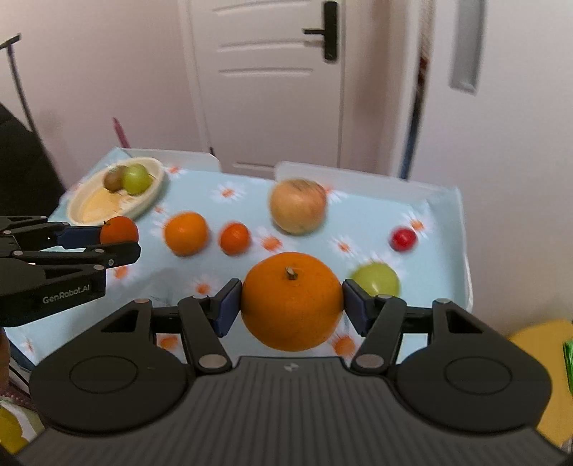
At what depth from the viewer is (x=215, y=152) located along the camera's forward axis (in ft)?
5.125

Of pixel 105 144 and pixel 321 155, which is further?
pixel 321 155

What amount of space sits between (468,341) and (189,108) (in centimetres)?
157.4

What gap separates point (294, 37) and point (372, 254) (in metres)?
1.093

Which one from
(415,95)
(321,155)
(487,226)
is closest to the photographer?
(415,95)

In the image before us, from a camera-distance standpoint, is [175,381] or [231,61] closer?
[175,381]

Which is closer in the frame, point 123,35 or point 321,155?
point 123,35

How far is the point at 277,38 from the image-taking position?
101.7cm

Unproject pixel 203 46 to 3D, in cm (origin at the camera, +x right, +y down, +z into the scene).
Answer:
(-44.6, -89.8, 111.8)

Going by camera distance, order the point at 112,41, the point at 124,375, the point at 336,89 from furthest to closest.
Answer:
the point at 336,89
the point at 112,41
the point at 124,375

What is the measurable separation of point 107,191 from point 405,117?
0.555 meters

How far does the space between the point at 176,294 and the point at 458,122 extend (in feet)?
1.522

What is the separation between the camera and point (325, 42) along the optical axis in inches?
37.60

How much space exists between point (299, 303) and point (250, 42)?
1302mm

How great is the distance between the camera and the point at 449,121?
0.342 meters

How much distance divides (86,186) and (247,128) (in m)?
1.079

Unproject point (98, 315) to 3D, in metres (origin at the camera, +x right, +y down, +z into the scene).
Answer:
(-0.234, 0.117, 0.249)

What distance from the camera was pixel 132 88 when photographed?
3.035 ft

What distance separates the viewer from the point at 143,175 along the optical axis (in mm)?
406

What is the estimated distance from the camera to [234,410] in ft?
0.134

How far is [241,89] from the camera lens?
1.239 m

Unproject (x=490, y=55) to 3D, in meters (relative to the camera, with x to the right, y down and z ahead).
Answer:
(0.291, -0.239, 0.247)

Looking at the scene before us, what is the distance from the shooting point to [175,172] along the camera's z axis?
1.553 ft
